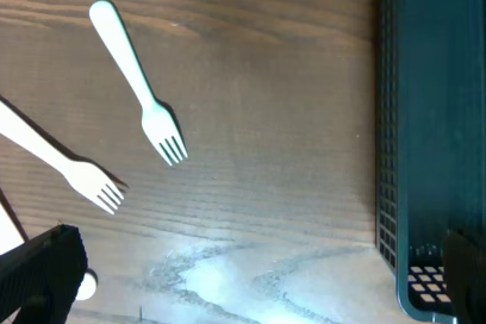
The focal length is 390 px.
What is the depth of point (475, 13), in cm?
36.0
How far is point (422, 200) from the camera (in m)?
0.35
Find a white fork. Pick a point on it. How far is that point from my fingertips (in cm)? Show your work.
Where the fingertips would meet: pixel (255, 247), depth ~ 9.5 cm
White fork: pixel (159, 126), depth ~ 33.9 cm
Forward = object depth - fingertip depth = 33.9 - 9.5 = 24.4 cm
Right of the fingertips ~ -8.7 cm
Down from the fingertips ~ -1.9 cm
Distance = sqrt(forward**2 + right**2 + down**2) = sqrt(24.4**2 + (-8.7)**2 + (-1.9)**2) = 26.0 cm
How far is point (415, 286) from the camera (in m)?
0.30
